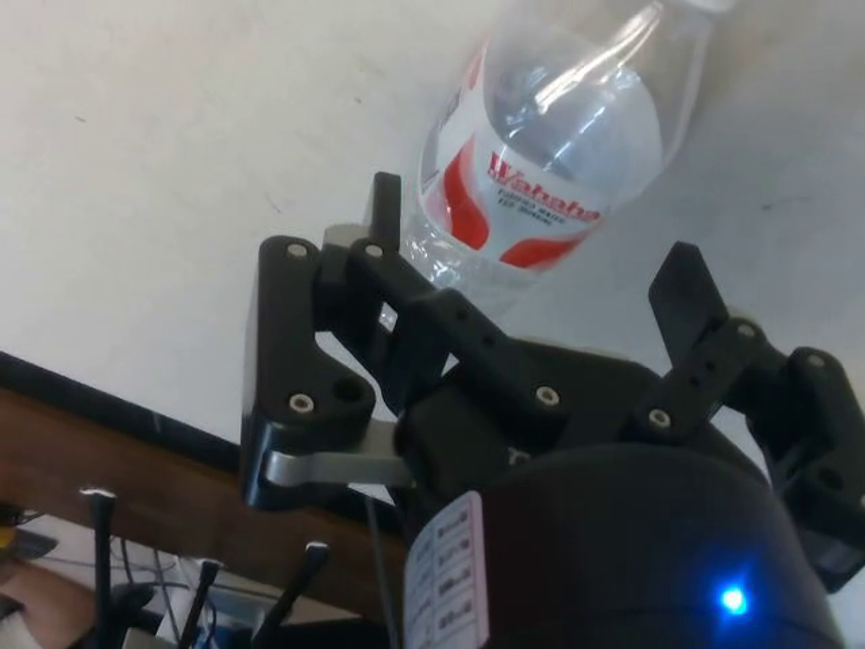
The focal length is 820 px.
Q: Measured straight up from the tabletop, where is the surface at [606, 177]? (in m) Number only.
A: 0.054
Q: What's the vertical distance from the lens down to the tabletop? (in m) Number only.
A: 0.216
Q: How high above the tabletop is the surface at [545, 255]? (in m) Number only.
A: 0.059
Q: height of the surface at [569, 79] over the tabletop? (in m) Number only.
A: 0.042
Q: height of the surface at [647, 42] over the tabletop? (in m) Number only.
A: 0.034
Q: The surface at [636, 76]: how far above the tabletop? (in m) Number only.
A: 0.038
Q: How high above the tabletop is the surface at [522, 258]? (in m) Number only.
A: 0.059
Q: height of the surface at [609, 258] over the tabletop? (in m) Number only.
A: 0.000
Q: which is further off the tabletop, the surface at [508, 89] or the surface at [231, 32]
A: surface at [508, 89]
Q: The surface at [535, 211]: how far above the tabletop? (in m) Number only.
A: 0.058
